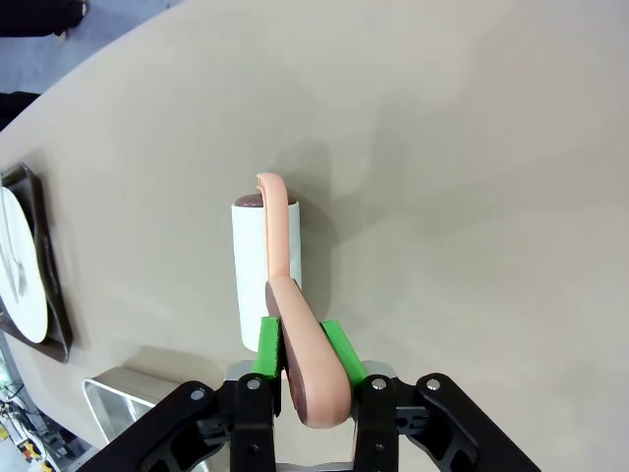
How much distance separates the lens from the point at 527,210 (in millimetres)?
194

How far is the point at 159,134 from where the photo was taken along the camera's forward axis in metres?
0.279

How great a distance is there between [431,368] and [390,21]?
24.2 cm

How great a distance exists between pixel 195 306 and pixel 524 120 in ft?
0.989

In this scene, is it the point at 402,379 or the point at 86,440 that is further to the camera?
the point at 86,440

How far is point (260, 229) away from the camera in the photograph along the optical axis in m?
0.202

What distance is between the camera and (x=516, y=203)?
0.195 m

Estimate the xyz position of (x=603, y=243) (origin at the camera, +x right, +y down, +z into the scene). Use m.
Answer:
(0.187, 0.001, 0.177)

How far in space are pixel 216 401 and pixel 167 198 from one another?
0.235 m

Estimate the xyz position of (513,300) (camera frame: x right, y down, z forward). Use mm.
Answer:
(132, 39, 210)

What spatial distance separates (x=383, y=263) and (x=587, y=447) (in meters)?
0.256

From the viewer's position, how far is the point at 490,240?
0.207 m

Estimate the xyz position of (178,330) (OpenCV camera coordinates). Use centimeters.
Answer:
(-13.7, 8.8, 33.0)

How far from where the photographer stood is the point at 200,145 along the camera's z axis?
26.6 cm

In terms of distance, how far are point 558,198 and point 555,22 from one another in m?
0.114

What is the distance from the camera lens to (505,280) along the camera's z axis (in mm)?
209

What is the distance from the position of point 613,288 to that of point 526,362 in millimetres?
83

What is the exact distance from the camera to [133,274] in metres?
0.336

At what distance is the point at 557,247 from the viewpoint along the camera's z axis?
0.626ft

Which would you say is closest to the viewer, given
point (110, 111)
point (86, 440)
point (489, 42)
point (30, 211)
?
point (489, 42)

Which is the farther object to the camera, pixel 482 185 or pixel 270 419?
pixel 482 185

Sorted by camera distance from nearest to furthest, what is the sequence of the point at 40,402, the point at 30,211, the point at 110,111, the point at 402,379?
the point at 402,379
the point at 110,111
the point at 30,211
the point at 40,402

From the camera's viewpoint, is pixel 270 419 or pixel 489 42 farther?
pixel 489 42
